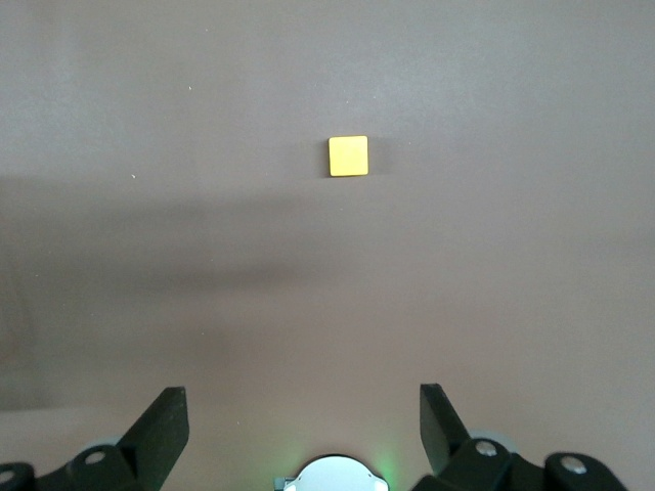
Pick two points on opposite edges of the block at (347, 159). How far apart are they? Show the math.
Actual size ≈ 5.2 cm
Edges: (347, 136), (347, 176)
Apparent size = 176 - 136 = 40 px
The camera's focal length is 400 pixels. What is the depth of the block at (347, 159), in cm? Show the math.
Depth = focal length · actual size / apparent size = 400 · 5.2 / 40 = 52.0 cm
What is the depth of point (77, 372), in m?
0.653
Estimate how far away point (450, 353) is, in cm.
64.3
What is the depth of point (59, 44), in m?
0.523
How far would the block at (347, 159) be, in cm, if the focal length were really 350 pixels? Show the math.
Depth = focal length · actual size / apparent size = 350 · 5.2 / 40 = 45.5 cm
